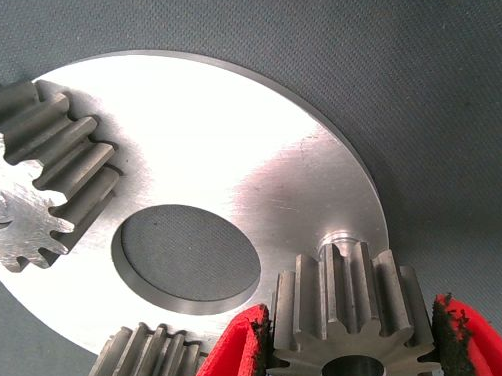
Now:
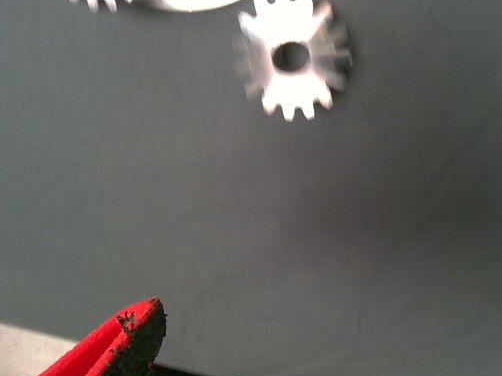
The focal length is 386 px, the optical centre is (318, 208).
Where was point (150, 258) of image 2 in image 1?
out of view
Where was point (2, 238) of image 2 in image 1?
out of view
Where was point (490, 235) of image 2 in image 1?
out of view
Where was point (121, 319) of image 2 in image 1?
on the gripper
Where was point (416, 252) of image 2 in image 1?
out of view
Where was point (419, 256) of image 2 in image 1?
out of view
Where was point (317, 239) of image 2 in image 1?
out of view
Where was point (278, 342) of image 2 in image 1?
out of view
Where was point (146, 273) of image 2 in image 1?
out of view
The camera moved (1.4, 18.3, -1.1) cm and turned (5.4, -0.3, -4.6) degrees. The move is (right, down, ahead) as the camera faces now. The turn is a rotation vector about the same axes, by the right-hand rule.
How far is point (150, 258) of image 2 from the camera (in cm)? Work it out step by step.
In image 1: out of view, so can't triangulate
Depth by eye ≈ 25.3 cm
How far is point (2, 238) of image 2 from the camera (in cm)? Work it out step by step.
In image 1: out of view, so can't triangulate
Depth by eye ≈ 25.2 cm
